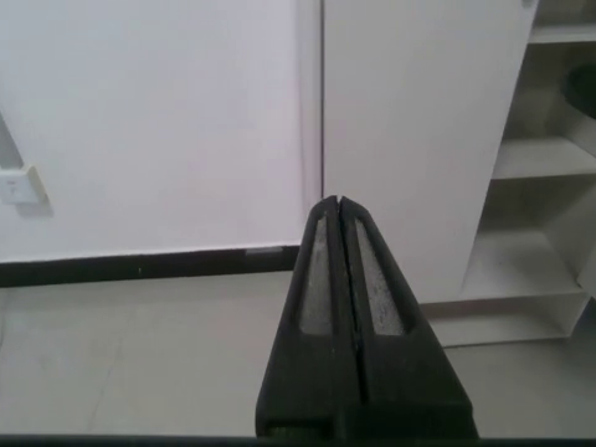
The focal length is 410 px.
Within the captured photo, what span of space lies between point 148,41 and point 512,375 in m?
0.804

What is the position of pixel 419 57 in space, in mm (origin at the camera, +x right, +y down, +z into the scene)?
(129, -176, 428)

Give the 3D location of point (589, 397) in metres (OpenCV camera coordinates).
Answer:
(0.476, 0.285, 0.640)

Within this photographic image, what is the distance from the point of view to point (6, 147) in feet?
2.235

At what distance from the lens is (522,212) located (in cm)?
78.0

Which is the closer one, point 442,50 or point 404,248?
point 442,50

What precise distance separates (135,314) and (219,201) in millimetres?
266

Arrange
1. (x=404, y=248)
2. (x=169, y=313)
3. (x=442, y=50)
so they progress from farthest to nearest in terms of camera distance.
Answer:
(x=169, y=313)
(x=404, y=248)
(x=442, y=50)

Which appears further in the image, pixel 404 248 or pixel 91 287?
pixel 91 287

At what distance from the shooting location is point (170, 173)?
28.77 inches

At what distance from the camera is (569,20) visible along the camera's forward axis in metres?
0.582

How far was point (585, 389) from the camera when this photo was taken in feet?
2.136

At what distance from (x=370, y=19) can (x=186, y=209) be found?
49.4 cm

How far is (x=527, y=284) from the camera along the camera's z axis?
666 millimetres

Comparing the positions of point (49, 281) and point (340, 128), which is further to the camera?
point (49, 281)

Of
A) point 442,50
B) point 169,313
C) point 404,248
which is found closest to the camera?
point 442,50

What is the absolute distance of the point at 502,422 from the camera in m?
0.611

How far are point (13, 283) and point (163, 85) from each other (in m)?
0.519

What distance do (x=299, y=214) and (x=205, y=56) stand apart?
0.322 metres

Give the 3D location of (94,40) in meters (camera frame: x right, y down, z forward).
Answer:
(-0.309, -0.279, 0.619)

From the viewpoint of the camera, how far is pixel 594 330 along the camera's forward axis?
738 millimetres

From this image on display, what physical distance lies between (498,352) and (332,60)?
58.8cm

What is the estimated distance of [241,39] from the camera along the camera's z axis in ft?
2.067
